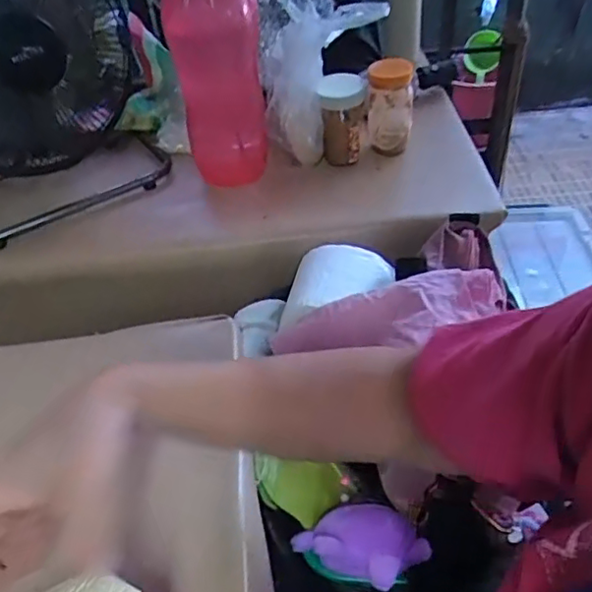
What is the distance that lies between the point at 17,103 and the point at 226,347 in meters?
0.396

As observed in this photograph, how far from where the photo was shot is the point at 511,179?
2.532m

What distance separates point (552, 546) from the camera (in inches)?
11.15

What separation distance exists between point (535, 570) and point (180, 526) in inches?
9.84

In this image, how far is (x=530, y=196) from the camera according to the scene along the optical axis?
247.0 centimetres

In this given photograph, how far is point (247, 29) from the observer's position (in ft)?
2.345

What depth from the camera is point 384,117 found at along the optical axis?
2.666 feet

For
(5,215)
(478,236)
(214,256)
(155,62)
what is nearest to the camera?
(478,236)

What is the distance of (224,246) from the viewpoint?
0.757 meters

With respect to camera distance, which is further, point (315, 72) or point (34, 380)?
point (315, 72)

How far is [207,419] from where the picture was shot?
1.316ft

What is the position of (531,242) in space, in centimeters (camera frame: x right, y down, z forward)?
(48.1, -11.0, 126.7)

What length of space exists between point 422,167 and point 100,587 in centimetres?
94.4

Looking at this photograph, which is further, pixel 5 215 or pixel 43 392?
pixel 5 215

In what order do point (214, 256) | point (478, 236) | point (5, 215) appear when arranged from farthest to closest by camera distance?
point (5, 215) → point (214, 256) → point (478, 236)

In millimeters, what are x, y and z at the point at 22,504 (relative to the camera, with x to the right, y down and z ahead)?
(-154, 118, 349)

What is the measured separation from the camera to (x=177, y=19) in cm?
69.5

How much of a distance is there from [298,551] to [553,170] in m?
2.331

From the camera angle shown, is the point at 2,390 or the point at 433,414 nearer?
the point at 433,414

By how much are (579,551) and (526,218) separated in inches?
44.03

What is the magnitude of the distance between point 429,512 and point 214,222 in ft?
1.341

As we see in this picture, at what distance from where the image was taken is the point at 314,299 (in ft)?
2.072

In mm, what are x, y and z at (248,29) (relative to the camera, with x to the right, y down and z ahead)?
(-55, -308, 717)
